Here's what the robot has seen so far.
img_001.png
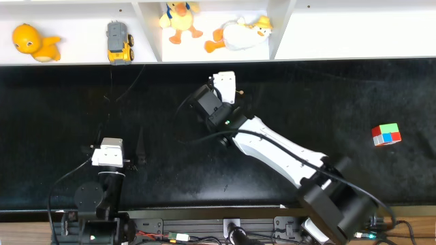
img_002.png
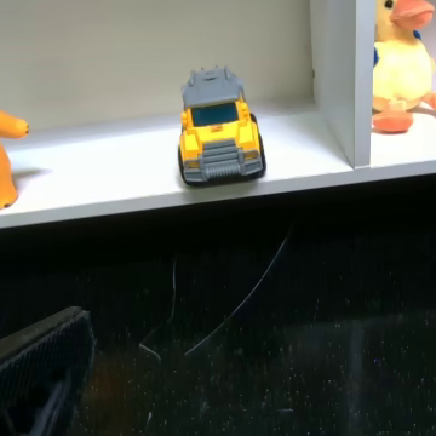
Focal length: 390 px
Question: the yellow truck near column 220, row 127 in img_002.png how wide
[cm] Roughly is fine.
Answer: 5

